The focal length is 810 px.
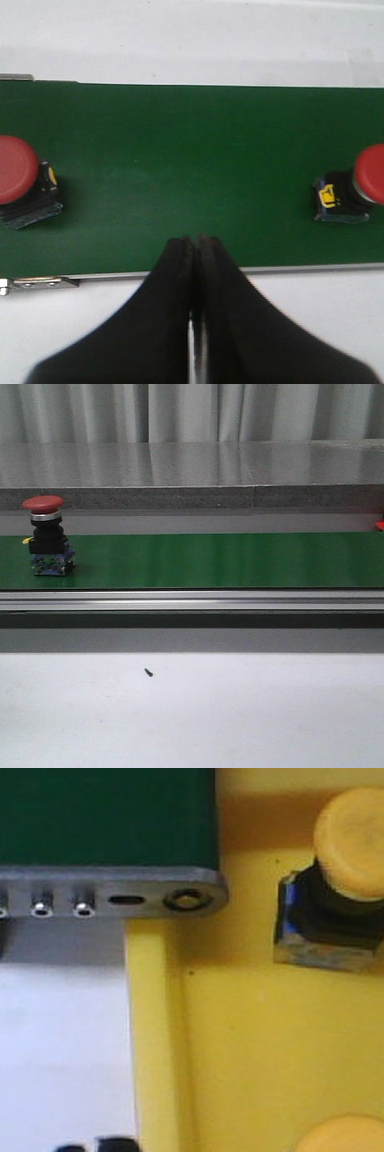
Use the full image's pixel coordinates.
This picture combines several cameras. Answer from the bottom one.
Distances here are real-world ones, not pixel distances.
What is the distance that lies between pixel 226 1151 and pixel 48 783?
0.466ft

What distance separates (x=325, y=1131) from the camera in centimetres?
22.5

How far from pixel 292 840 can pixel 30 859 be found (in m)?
0.13

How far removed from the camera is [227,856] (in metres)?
0.34

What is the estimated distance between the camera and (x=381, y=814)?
26.2 cm

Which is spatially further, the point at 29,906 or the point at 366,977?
the point at 366,977

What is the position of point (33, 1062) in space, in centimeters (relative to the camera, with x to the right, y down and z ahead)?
(-5.9, 3.8, 30.2)

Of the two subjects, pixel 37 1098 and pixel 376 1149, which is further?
pixel 37 1098

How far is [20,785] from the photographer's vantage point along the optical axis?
0.864 ft

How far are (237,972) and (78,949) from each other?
0.06 m

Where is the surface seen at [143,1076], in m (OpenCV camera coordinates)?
(-0.016, 0.039, 0.272)

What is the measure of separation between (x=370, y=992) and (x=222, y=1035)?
6.0 centimetres

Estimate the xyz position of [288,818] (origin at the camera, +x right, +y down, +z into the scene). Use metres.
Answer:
(0.037, -0.056, 0.331)

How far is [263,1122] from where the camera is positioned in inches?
11.78

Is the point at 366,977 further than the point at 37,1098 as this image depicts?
Yes

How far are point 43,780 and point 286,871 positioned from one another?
11.7 cm

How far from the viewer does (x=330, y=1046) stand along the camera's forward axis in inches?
12.32

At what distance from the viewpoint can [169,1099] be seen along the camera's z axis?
0.890ft

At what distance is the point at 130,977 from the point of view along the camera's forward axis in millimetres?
285

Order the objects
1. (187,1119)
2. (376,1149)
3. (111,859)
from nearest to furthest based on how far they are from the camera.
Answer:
(376,1149) → (111,859) → (187,1119)

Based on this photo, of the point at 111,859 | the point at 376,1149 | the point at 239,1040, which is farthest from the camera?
the point at 239,1040

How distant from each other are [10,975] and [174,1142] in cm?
9.7

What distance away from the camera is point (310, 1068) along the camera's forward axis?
30.9 centimetres
